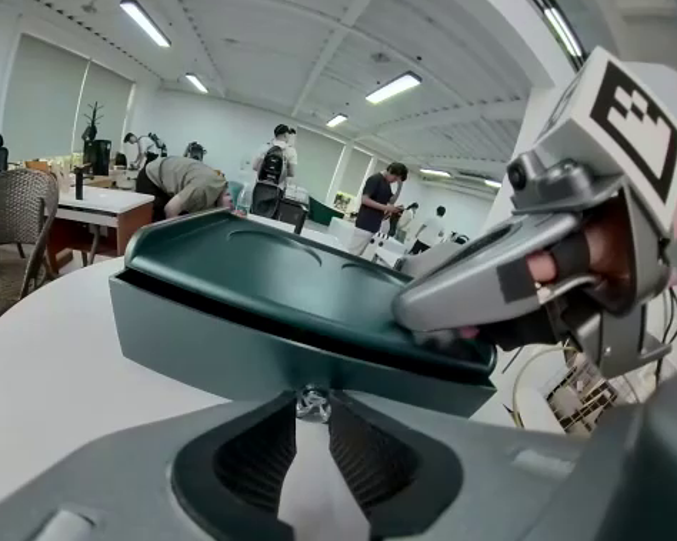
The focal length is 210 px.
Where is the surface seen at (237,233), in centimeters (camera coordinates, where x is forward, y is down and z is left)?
(17.8, -3.4, 8.8)

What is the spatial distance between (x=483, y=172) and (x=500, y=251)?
233.63 inches

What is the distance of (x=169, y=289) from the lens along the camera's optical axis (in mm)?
96

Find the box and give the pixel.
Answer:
(247,319)

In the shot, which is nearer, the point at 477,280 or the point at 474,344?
the point at 477,280

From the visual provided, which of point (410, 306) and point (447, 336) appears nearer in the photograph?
point (410, 306)

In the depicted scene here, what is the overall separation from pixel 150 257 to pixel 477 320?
0.567 feet

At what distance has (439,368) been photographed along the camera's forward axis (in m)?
0.118

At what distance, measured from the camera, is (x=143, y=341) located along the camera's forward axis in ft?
0.306

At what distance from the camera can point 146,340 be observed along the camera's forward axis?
0.093 m

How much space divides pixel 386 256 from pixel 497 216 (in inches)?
38.07

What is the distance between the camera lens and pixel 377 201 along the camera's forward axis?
251.1 centimetres

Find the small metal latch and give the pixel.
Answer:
(314,400)

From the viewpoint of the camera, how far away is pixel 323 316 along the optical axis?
111 millimetres

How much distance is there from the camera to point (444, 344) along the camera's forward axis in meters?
0.130

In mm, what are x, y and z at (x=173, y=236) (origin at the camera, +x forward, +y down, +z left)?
(120, -25, 109)

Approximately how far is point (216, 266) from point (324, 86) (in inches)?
183.35

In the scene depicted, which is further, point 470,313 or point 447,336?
point 447,336

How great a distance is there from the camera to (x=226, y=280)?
0.344 feet
